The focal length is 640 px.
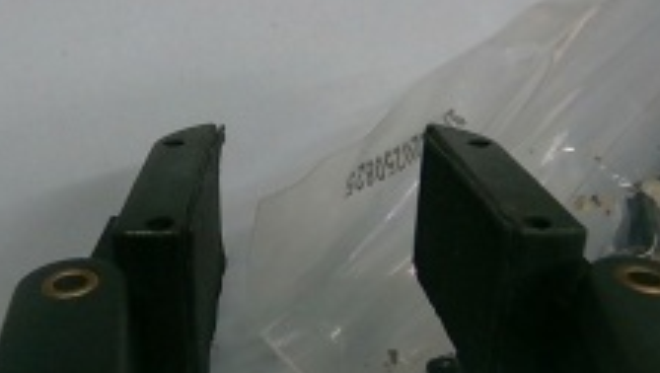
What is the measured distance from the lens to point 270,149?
12.6 centimetres

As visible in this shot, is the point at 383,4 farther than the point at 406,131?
Yes

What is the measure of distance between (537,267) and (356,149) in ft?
0.181

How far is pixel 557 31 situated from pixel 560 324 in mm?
111

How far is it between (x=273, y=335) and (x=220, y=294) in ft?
0.035

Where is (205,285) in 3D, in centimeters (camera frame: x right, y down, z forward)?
(-1.7, 1.4, 8.7)

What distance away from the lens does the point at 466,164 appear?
9.5cm

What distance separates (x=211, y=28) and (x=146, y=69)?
19 millimetres

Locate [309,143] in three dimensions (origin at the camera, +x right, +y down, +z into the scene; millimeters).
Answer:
(-4, -8, 128)

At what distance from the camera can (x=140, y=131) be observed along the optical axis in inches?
4.68

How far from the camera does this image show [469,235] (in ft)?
0.291

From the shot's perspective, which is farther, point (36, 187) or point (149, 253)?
point (36, 187)

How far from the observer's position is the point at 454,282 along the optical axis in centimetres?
9.3

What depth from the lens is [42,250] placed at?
0.101 metres

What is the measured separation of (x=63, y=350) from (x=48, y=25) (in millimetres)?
86

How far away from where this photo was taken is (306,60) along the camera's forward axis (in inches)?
5.58

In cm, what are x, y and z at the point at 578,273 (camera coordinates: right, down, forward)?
(3.0, 1.1, 8.0)

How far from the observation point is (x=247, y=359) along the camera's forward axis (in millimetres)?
94

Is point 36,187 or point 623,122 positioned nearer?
point 36,187

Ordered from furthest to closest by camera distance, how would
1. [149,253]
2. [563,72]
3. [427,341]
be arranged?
[563,72] > [427,341] > [149,253]

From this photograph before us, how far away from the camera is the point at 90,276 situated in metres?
0.072

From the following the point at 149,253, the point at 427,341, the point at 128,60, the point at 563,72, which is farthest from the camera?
the point at 563,72

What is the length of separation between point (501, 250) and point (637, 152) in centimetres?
7.4
